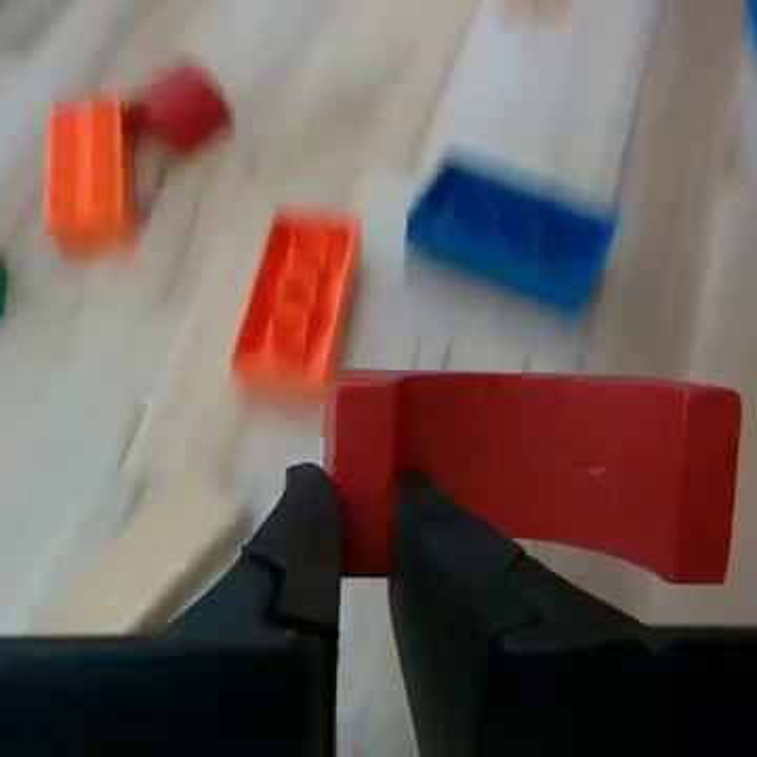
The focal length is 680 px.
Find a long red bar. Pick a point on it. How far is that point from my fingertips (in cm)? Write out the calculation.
Where the fingertips would meet: pixel (355, 504), depth ~ 11.0 cm
Long red bar: pixel (539, 465), depth ~ 10.8 cm
Ahead = object depth - fingertip depth = 10.8 - 11.0 = -0.2 cm
Right of the fingertips ~ 2.9 cm
Down from the fingertips ~ -0.6 cm
Straight-line distance = sqrt(ahead**2 + right**2 + down**2) = sqrt((-0.2)**2 + 2.9**2 + (-0.6)**2) = 3.0 cm
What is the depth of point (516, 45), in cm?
29.8
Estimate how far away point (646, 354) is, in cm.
22.8
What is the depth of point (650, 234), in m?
0.248
